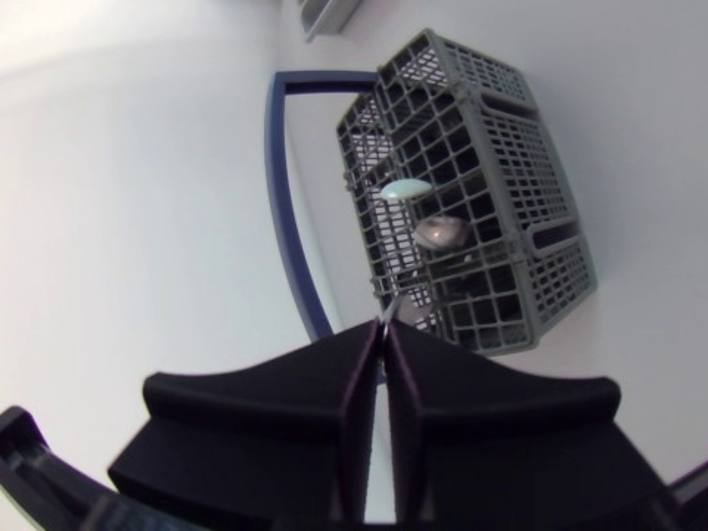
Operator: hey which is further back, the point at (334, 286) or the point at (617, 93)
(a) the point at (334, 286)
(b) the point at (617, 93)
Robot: a
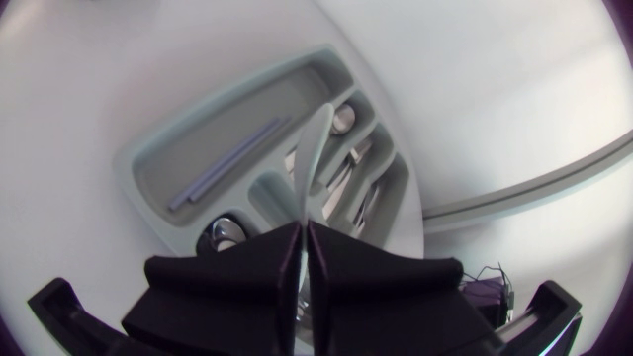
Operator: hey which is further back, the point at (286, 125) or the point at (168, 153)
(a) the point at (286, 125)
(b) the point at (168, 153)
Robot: a
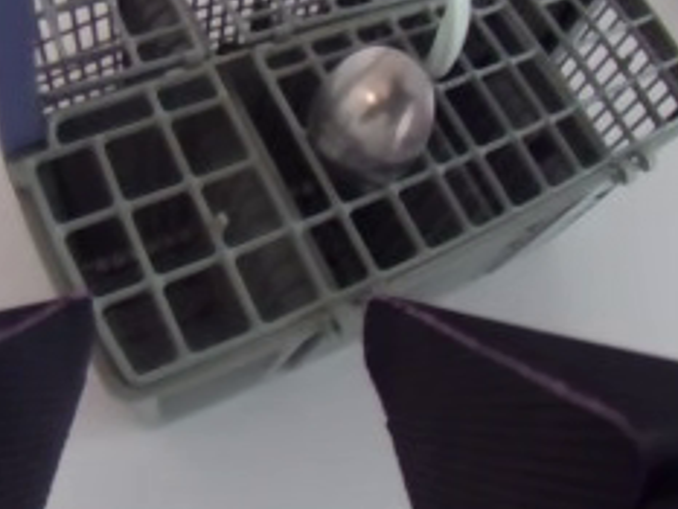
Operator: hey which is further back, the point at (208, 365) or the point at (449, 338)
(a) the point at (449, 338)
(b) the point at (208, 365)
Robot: b
